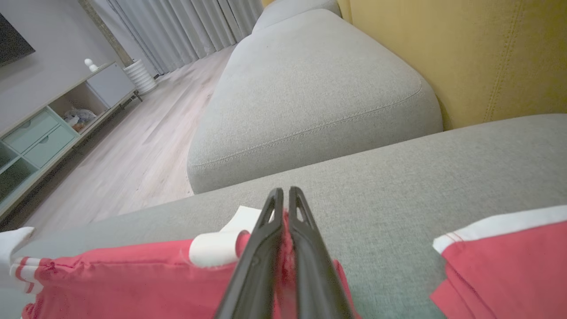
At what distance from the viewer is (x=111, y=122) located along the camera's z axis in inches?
95.39

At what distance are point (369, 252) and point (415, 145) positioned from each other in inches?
6.50

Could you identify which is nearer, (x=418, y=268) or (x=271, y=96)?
(x=418, y=268)

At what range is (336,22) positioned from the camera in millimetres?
798

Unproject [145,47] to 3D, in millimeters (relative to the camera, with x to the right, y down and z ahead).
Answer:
(-2053, -1922, 3148)

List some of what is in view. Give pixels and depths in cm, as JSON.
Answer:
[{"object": "low cabinet", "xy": [52, 119], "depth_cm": 167.8}]

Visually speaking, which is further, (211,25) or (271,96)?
(211,25)

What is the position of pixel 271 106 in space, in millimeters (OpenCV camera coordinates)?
(-27, -154, 473)

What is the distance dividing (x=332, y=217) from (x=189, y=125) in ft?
5.134

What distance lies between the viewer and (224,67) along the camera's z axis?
2390 millimetres

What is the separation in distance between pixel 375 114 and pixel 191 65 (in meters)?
3.458

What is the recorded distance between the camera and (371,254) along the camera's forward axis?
176 millimetres

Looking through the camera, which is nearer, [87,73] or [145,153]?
[145,153]

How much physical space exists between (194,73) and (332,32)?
8.204 feet

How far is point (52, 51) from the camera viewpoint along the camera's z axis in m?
2.006

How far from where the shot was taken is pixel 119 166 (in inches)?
58.19

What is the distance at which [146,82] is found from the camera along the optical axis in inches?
108.74

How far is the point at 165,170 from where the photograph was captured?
1.213 meters
